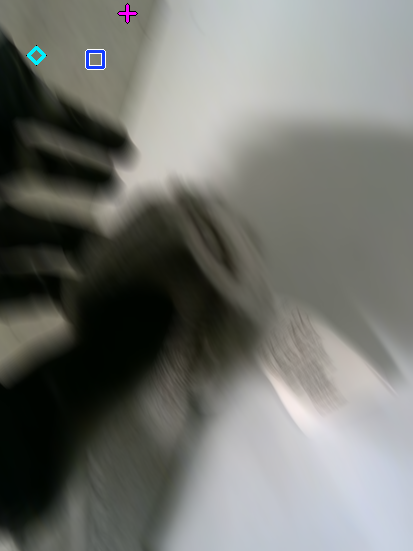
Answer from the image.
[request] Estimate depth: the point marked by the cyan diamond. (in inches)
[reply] 19.3
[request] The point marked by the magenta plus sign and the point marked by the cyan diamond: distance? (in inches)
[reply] 5.8
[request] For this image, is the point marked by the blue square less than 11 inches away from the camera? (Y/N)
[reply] N
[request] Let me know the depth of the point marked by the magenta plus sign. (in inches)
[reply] 19.6
